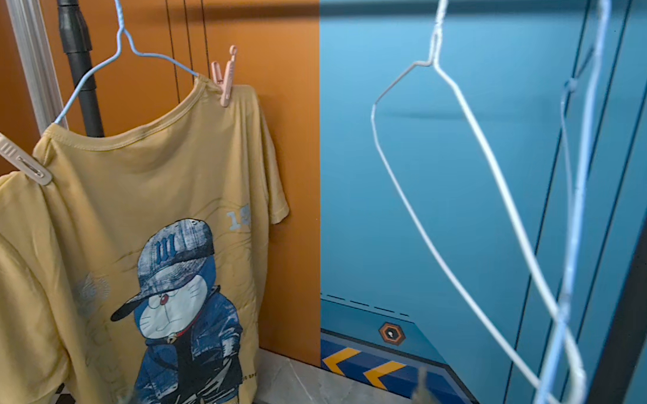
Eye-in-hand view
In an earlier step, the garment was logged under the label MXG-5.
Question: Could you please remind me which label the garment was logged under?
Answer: The garment was logged under the label MXG-5.

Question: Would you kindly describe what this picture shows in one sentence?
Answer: A yellow T-shirt with a cartoon character in a cap hangs on a blue hanger with clothespins, beside empty hangers in front of an orange and blue background.

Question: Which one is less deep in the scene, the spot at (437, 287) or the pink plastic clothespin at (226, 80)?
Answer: The pink plastic clothespin at (226, 80).

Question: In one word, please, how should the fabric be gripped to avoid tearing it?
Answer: Gently

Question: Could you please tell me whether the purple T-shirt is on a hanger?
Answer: Yes, but it's yellow, not purple.

